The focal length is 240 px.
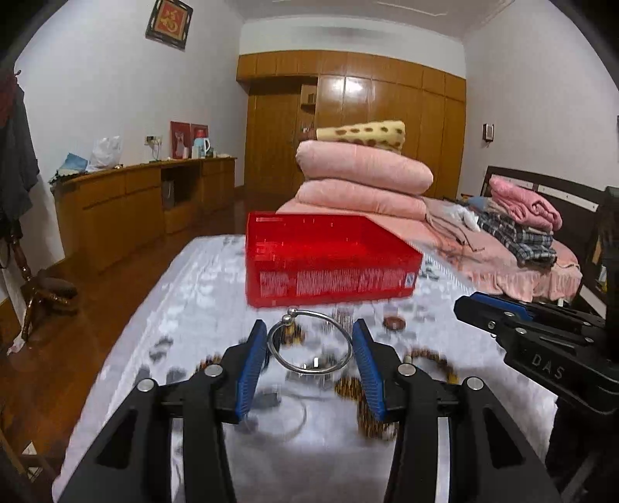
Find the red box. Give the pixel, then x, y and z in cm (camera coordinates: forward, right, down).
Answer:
(328, 259), at (27.6, 2.1, -0.5)

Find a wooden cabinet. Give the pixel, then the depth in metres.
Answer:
(128, 208), 1.226 metres

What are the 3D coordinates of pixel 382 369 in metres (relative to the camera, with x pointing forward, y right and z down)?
(0.077, 0.026, 0.038)

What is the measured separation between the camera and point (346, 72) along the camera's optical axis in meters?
2.574

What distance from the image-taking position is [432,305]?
31.5cm

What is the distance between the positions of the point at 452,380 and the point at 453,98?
4018 mm

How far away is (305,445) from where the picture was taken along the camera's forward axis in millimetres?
134

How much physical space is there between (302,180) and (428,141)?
6.936ft

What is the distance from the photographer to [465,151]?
8.856 ft

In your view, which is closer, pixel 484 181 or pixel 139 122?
pixel 139 122

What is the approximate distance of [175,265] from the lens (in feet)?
1.200

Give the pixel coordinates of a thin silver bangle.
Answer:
(310, 368)

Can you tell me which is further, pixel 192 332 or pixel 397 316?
pixel 397 316

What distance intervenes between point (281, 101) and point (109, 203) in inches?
131.20

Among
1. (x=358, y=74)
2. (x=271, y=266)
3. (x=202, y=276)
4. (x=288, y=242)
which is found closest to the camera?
(x=271, y=266)

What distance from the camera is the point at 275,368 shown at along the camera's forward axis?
203 mm

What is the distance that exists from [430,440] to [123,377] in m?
0.239

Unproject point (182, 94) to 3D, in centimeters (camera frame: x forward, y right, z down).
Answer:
(186.6, -141.5, -188.0)

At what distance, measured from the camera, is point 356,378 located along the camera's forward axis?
7.39 inches

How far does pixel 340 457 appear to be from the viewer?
12.6 centimetres
